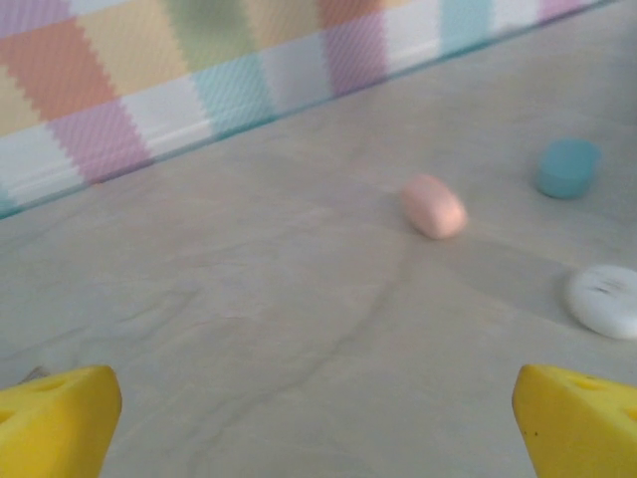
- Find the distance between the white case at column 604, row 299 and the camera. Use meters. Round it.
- 0.24 m from the camera.
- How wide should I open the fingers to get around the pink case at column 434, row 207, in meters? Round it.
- Approximately 0.06 m.
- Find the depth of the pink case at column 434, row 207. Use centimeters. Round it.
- About 29 cm from the camera.
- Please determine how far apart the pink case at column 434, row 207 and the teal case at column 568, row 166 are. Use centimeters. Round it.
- I'd say 12 cm.
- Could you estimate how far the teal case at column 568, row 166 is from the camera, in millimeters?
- I'd say 311 mm.
